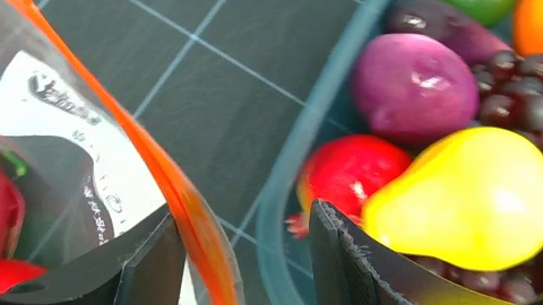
1. Working leftmost-first in the camera view, which should be grasped before the other, the yellow pear at x=473, y=206 or the red fruit at x=352, y=166?
the red fruit
2. Suppose you trimmed away the right half of the picture. Would most of the yellow pear at x=473, y=206 remain?
no
